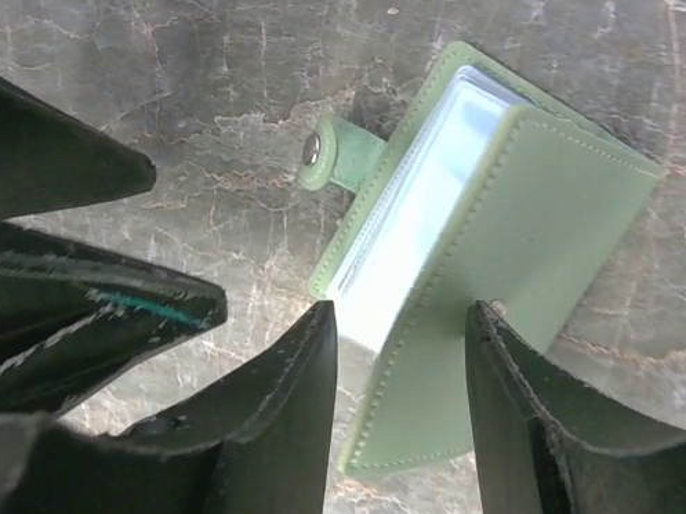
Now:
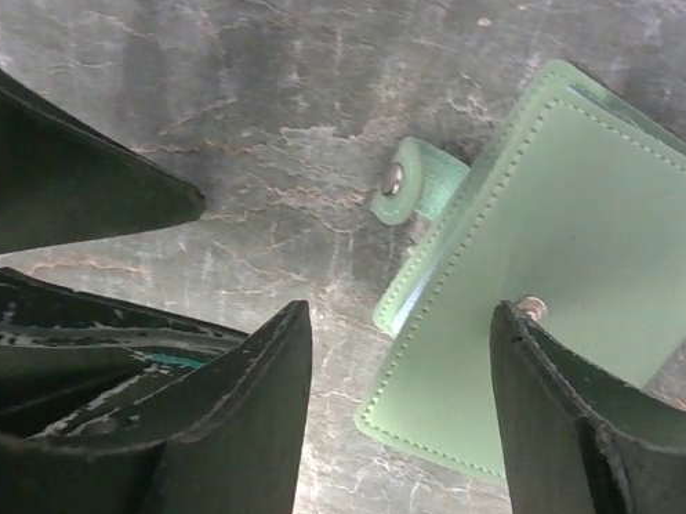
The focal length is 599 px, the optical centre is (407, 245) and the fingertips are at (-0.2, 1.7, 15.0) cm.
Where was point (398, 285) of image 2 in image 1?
[329, 255]
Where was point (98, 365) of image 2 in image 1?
[54, 304]
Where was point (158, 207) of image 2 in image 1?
[110, 178]
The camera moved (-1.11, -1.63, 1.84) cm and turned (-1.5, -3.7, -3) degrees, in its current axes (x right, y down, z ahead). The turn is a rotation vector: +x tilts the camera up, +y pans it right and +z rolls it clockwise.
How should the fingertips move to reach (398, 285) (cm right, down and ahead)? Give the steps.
In image 1: (329, 255)
Lens distortion: small
With the camera's turn undone = (329, 255) rotated by (1.5, 3.7, 3) degrees = (368, 236)
Shift in y = 236 - 285 = -49 px
Pixels from centre = 236 - 245 = -9 px
Depth = (focal length * move down - pixels from centre * move ahead) / shift = (599 * (-1.63) - (-9) * 1.84) / (-49) = (-976.37 - (-16.56)) / (-49) = -959.81 / (-49) = 19.6 cm
Right of the camera = (x - centre x) * depth / focal length = (398 - 407) * 19.6 / 599 = -0.3 cm
Down from the camera = (y - centre y) * depth / focal length = (285 - 245) * 19.6 / 599 = 1.3 cm
From the fingertips = (right, down, depth) - fingertips = (-0.3, 1.3, 19.6) - (-0.2, 1.7, 15.0) = (-0.1, -0.4, 4.6) cm
Would the fingertips close on that exact spot? no
